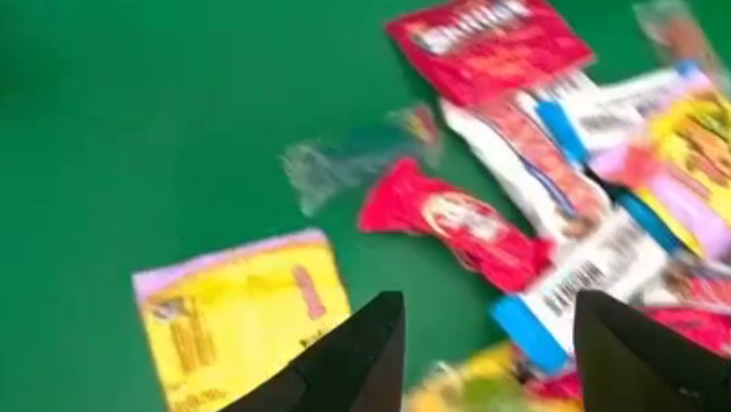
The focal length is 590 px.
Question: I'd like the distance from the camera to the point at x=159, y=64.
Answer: 11.6 in

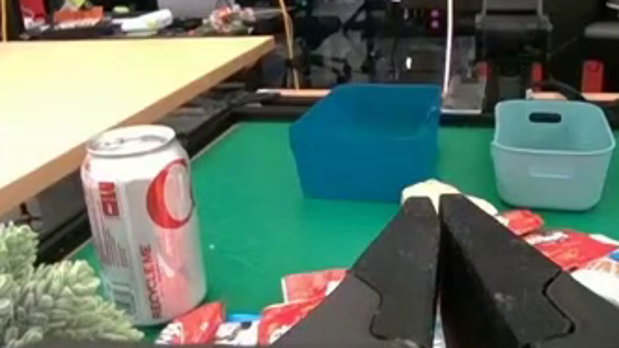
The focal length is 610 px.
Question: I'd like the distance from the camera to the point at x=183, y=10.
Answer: 99.9 in

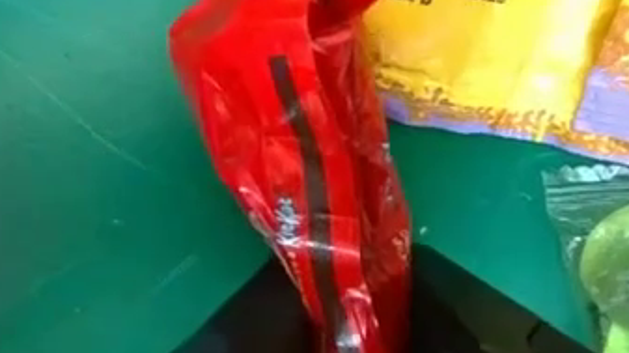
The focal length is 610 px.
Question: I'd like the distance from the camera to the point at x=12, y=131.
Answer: 4.1 in

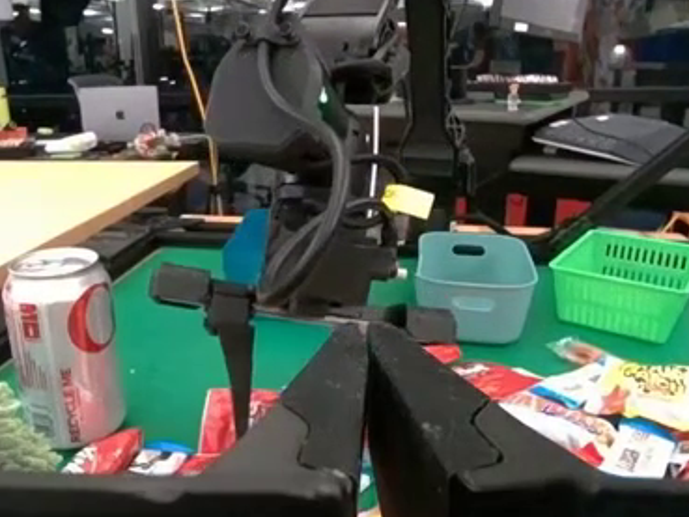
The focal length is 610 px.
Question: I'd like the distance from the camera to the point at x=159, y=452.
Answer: 14.5 in

